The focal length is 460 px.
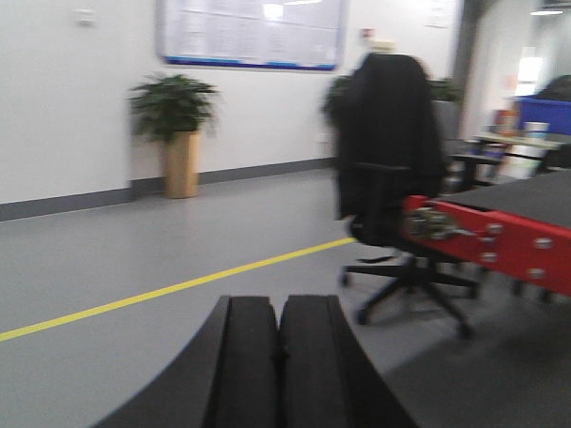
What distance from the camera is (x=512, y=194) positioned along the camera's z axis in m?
1.123

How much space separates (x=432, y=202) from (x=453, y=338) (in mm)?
980

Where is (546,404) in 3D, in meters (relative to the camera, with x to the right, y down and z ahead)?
(0.847, 0.618, 1.554)

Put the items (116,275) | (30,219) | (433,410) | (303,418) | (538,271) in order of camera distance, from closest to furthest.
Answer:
(303,418) < (538,271) < (433,410) < (116,275) < (30,219)

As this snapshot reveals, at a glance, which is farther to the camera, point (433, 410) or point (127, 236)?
point (127, 236)

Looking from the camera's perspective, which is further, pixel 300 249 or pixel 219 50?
pixel 219 50

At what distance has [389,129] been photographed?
5.458 feet

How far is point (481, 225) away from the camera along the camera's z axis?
979 mm

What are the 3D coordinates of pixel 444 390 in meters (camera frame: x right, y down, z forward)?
(0.533, 0.593, 1.598)

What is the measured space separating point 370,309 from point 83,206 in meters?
2.195

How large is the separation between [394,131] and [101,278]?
5.069ft

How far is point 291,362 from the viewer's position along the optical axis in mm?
89

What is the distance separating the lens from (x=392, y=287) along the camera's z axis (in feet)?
6.455

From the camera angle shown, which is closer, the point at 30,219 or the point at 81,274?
the point at 81,274

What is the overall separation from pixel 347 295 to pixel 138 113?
2.032m

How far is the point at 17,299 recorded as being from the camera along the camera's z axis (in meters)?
2.042

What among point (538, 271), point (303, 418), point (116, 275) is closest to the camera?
point (303, 418)

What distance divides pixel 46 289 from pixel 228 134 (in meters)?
1.955

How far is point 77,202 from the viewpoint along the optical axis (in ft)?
10.336

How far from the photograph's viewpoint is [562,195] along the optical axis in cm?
109.4

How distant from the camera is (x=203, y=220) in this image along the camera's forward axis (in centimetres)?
301.4

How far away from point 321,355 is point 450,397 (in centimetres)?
167.7

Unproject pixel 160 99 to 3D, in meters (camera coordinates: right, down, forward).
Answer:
(-0.873, -0.803, 3.162)
